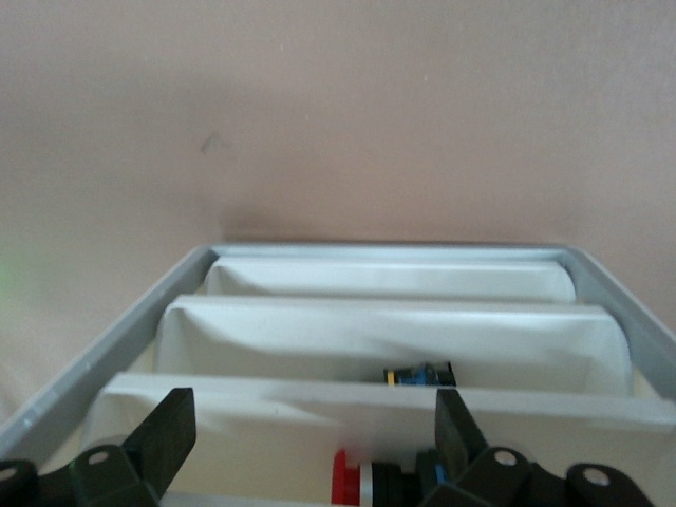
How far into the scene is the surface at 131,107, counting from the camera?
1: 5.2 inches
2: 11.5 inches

2: 11.5 inches

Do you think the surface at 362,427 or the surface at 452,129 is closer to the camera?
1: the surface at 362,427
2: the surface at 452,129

1: the surface at 362,427

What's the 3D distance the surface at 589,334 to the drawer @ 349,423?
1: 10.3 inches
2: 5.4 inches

2: 5.4 inches

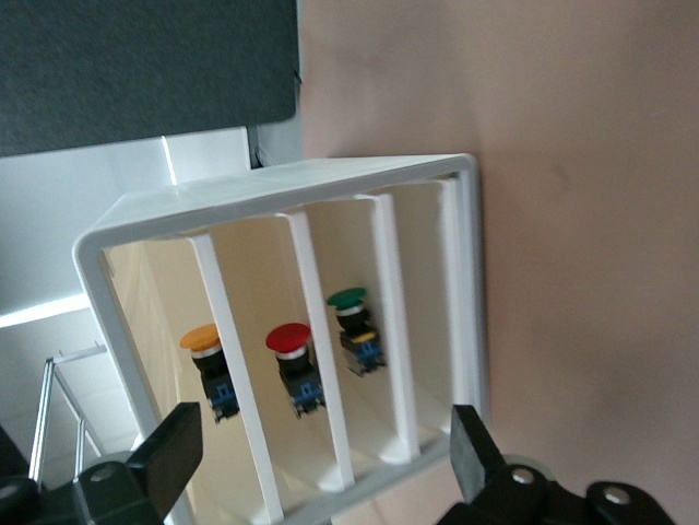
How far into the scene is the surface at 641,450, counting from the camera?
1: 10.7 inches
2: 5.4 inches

1: 10.7 inches

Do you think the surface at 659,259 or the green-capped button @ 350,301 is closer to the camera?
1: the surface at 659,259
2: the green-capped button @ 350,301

1: the surface at 659,259

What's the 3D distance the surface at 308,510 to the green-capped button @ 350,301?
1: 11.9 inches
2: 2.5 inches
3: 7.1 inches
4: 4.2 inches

3: 7.1 inches

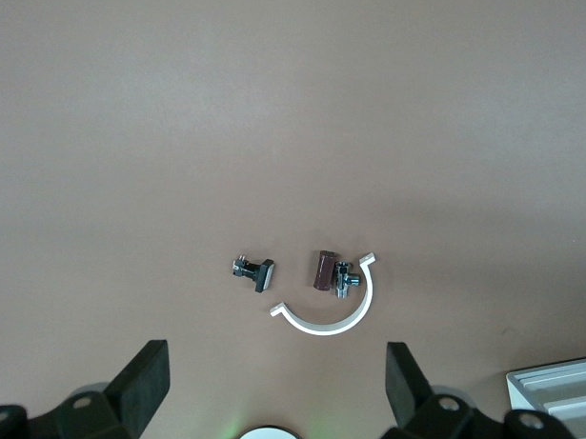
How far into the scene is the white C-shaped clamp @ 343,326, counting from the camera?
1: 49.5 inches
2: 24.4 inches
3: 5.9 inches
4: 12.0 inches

2: 24.4 inches

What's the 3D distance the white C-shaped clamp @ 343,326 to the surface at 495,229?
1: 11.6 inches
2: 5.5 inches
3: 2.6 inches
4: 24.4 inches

1: 11.6 inches

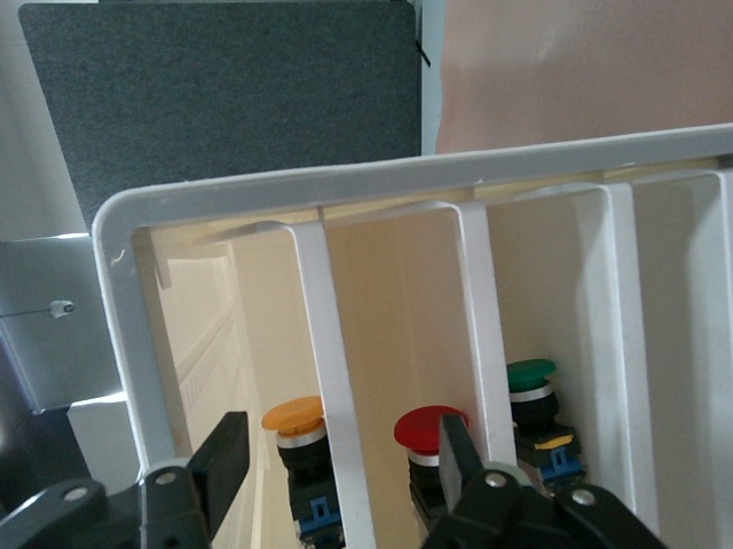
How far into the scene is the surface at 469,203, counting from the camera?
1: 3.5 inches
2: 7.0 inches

2: 7.0 inches

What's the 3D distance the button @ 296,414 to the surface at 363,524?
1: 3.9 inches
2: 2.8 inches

2: 2.8 inches

